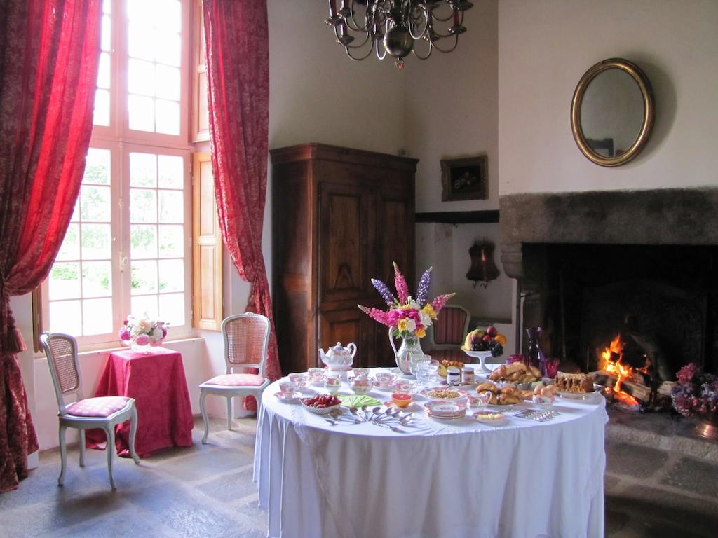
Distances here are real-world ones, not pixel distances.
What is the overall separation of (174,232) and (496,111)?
308cm

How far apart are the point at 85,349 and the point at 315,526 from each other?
273 cm

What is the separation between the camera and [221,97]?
471 cm

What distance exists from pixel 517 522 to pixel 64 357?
282cm

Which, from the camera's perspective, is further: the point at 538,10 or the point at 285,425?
the point at 538,10

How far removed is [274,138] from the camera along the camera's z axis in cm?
521

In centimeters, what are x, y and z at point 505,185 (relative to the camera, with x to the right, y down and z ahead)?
(112, -64, 471)

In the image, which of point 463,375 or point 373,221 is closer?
point 463,375

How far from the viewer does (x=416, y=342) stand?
10.7 feet

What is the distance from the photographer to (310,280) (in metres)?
4.93

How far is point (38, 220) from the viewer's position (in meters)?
3.88

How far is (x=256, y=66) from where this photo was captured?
4.94 m

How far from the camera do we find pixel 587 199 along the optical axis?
4281 millimetres

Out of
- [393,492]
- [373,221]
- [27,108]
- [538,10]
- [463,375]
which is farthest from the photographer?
[373,221]

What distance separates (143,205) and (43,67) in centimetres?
126

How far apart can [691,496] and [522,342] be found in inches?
67.1

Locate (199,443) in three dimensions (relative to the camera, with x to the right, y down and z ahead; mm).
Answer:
(-1125, 1234, 4332)

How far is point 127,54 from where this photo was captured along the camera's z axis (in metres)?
4.62

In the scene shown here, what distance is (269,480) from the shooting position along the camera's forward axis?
2711 mm

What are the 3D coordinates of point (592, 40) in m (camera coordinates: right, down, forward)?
(1.61, -1.59, 4.25)

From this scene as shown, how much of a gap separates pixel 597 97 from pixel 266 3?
268 cm

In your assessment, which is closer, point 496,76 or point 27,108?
point 27,108

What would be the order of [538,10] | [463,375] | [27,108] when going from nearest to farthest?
[463,375], [27,108], [538,10]
